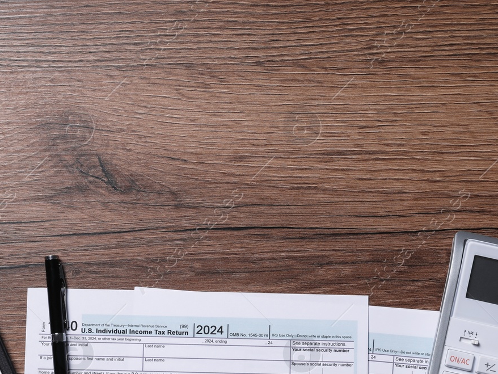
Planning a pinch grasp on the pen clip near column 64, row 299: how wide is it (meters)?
0.003 meters
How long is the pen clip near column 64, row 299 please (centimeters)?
4.3 centimeters
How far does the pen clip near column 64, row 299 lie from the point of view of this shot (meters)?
0.372 meters
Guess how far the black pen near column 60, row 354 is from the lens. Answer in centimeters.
36.5 centimeters
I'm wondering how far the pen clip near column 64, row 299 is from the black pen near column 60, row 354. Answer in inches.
1.3 inches
